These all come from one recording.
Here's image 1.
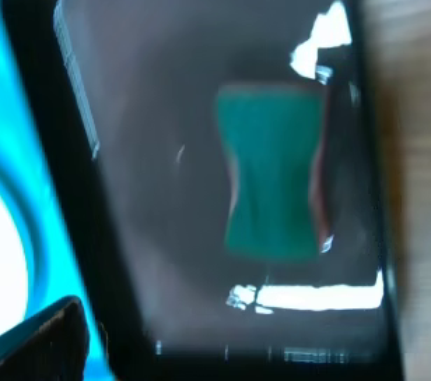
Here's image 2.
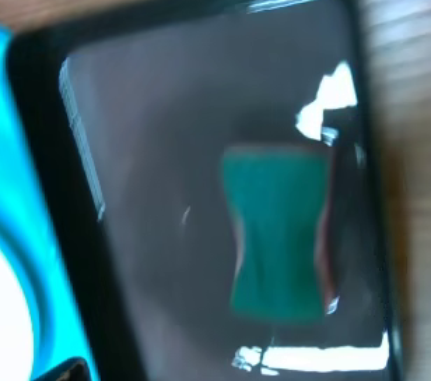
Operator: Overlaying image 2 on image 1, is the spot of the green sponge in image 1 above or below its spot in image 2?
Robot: above
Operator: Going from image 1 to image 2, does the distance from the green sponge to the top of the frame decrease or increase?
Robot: increase
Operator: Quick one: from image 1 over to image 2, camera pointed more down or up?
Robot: up
